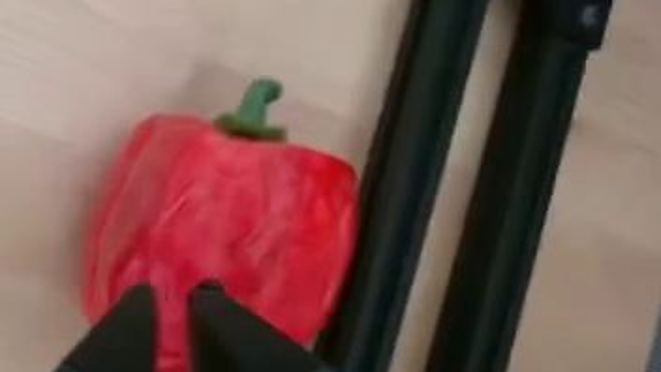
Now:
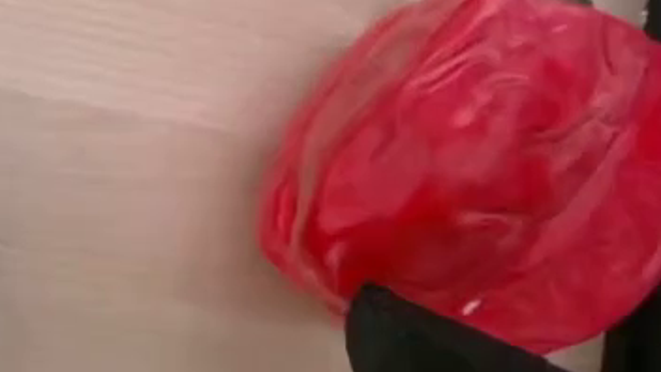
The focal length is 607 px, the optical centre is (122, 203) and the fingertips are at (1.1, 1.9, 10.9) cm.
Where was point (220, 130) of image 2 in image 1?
[62, 141]
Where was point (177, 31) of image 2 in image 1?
[37, 55]
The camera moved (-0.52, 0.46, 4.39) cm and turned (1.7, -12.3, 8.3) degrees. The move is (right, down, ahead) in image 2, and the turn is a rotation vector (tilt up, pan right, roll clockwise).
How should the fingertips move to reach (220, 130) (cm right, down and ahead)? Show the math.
Same point in image 1: (62, 141)
Lens distortion: small
Corrected for the turn = (62, 141) rotated by (-1.7, 12.3, -8.3) degrees = (185, 159)
Disparity in x = 185 - 220 = -35 px
Pixels from centre = 185 - 122 = 63 px
Depth = (focal length * move right - pixels from centre * move ahead) / disparity = (607 * (-0.52) - 63 * 4.39) / (-35) = (-315.64 - 276.57) / (-35) = -592.21 / (-35) = 16.9 cm
Right of the camera = (x - centre x) * depth / focal length = (220 - 122) * 16.9 / 607 = 2.7 cm
Down from the camera = (y - centre y) * depth / focal length = (130 - 203) * 16.9 / 607 = -2.0 cm
From the fingertips = (right, down, depth) - fingertips = (2.7, -2.0, 16.9) - (1.1, 1.9, 10.9) = (1.6, -3.9, 6.0) cm
Is that point where the fingertips would close? no
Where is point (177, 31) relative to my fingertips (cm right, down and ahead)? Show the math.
Same point in image 1: (37, 55)
Lens distortion: small
Corrected for the turn = (37, 55) rotated by (-1.7, 12.3, -8.3) degrees = (149, 80)
Disparity in y = 80 - 31 = 49 px
Pixels from centre = 80 - 203 = -123 px
Depth = (focal length * move down - pixels from centre * move ahead) / disparity = (607 * 0.46 - (-123) * 4.39) / 49 = (279.22 - (-539.97)) / 49 = 819.19 / 49 = 16.7 cm
Right of the camera = (x - centre x) * depth / focal length = (177 - 122) * 16.7 / 607 = 1.5 cm
Down from the camera = (y - centre y) * depth / focal length = (31 - 203) * 16.7 / 607 = -4.7 cm
From the fingertips = (right, down, depth) - fingertips = (1.5, -4.7, 16.7) - (1.1, 1.9, 10.9) = (0.4, -6.6, 5.8) cm
Is that point where the fingertips would close? no
